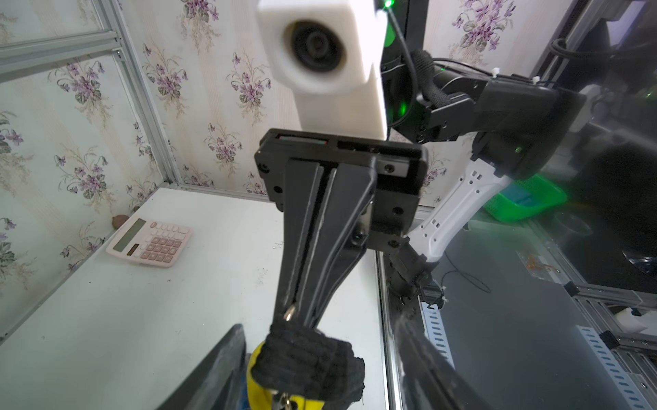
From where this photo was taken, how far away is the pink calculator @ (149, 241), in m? 0.576 metres
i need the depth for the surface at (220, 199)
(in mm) 742 millimetres
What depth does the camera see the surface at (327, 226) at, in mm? 110 millimetres
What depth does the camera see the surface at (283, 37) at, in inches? 3.1 inches
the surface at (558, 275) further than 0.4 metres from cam yep
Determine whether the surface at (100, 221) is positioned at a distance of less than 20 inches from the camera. nope
